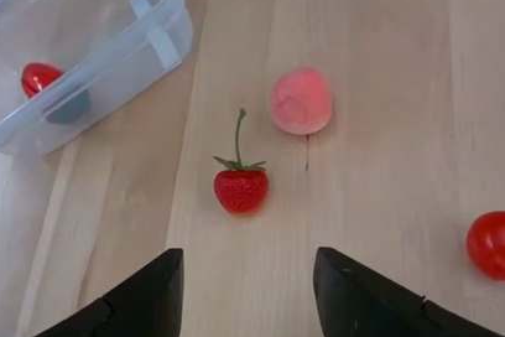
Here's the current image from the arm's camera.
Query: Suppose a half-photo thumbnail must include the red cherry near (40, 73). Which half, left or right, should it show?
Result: Left
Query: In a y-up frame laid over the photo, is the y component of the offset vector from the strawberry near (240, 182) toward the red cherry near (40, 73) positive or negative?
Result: Positive
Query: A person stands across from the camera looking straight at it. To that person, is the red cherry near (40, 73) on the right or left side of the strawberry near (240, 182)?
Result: Right
